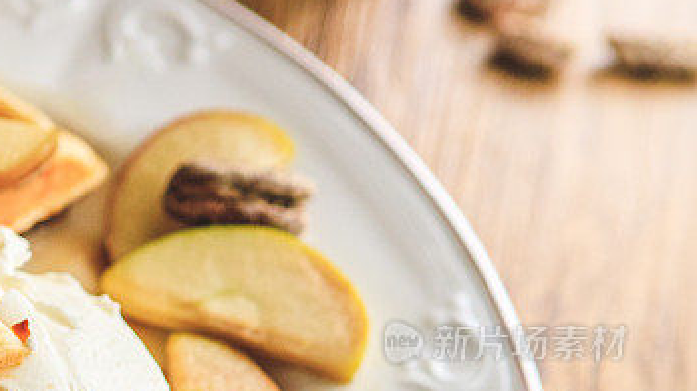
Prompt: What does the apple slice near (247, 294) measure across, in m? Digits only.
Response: 0.026

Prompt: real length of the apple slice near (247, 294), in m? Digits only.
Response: 0.057

